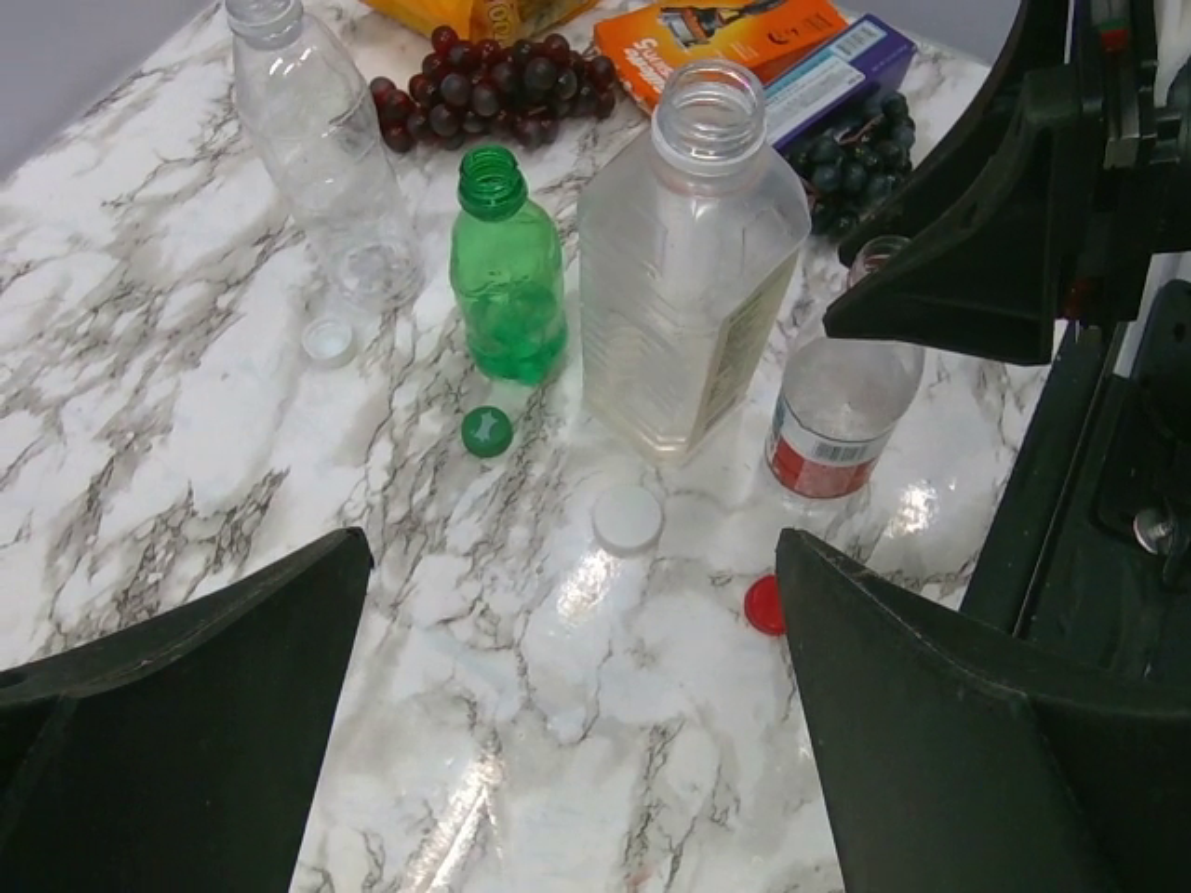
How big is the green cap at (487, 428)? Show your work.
Physical size ~ 3.0 cm
Edges: (487, 406), (487, 456)
Size in pixels = 456 - 406 = 50 px
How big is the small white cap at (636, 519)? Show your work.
Physical size ~ 3.9 cm
Edges: (592, 519), (661, 519)
Size in pixels = 661 - 592 = 69 px
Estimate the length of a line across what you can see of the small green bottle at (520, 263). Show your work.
Physical size ~ 5.6 cm
Edges: (450, 269), (561, 261)
Size in pixels = sqrt((561 - 450)**2 + (269 - 261)**2) = 111 px
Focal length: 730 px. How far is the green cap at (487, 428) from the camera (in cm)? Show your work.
Depth = focal length * physical size / size in pixels = 730 * 3.0 / 50 = 43.8 cm
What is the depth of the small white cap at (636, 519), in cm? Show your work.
Depth = focal length * physical size / size in pixels = 730 * 3.9 / 69 = 41.3 cm
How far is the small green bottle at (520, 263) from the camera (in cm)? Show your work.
Depth = focal length * physical size / size in pixels = 730 * 5.6 / 111 = 36.8 cm
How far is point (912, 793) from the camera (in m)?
0.086
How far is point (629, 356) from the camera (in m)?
0.344
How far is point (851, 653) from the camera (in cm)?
10.6
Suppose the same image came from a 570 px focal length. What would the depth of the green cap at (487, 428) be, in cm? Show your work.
Depth = focal length * physical size / size in pixels = 570 * 3.0 / 50 = 34.2 cm
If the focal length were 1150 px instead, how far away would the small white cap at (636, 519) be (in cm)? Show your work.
Depth = focal length * physical size / size in pixels = 1150 * 3.9 / 69 = 65.0 cm
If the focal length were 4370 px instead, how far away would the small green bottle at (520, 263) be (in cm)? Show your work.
Depth = focal length * physical size / size in pixels = 4370 * 5.6 / 111 = 220.5 cm
